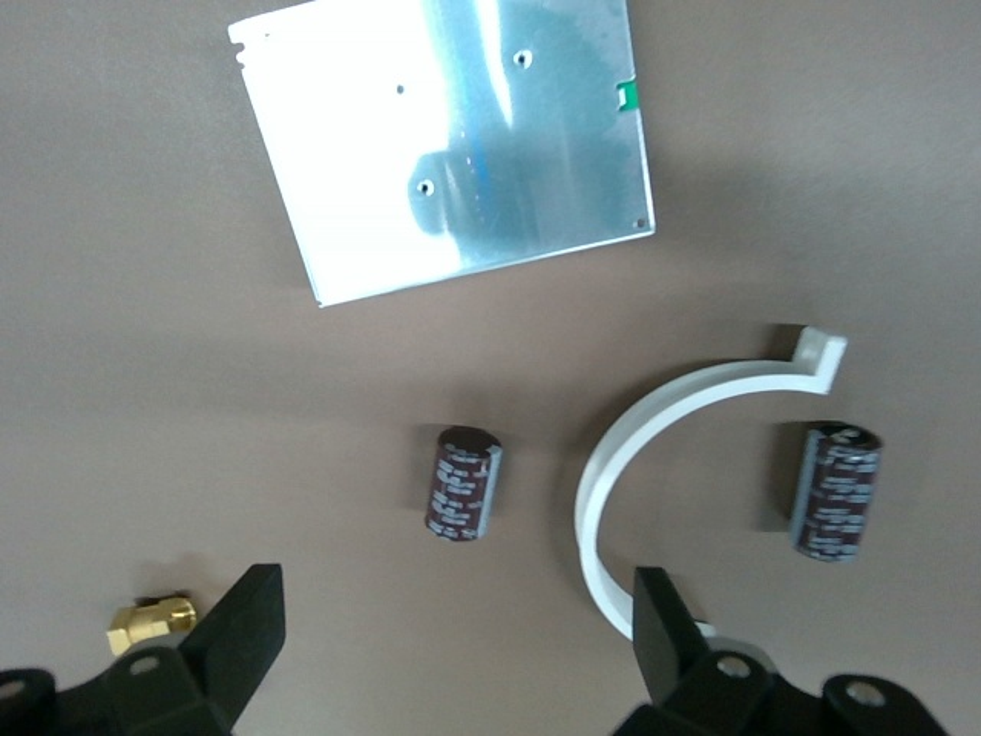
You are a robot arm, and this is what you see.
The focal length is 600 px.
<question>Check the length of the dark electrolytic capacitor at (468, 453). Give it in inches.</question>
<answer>2.1</answer>
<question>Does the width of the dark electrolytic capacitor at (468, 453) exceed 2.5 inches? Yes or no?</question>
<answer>no</answer>
